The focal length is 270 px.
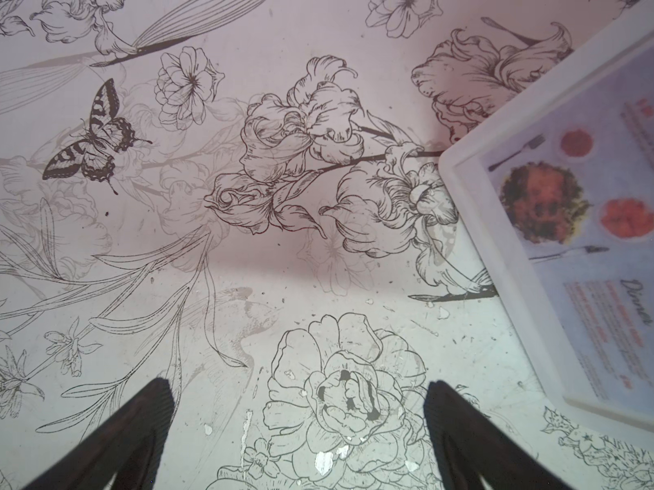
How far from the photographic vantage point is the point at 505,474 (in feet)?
0.214

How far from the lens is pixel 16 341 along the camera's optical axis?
0.185 m

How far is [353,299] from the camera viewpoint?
0.631ft

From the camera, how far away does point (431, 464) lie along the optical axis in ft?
0.605

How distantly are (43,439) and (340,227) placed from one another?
257mm

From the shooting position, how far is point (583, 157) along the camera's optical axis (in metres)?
0.129

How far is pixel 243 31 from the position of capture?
208 millimetres

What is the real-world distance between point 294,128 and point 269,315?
129 millimetres

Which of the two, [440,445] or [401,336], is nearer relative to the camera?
[440,445]

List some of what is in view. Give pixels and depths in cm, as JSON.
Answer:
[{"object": "red-headed menu", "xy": [600, 220], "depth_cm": 13.2}]

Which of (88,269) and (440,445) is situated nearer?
(440,445)

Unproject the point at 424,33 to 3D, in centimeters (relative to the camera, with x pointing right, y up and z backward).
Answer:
(7.1, 14.7, -21.0)

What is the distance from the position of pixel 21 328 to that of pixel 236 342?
0.548 ft

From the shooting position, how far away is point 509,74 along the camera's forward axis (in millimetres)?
208

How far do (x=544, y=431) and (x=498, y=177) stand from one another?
0.495 ft

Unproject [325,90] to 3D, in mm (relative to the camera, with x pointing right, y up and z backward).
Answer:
(-2, 108, -205)

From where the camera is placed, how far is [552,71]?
0.410 ft

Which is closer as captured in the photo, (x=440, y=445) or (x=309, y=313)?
(x=440, y=445)
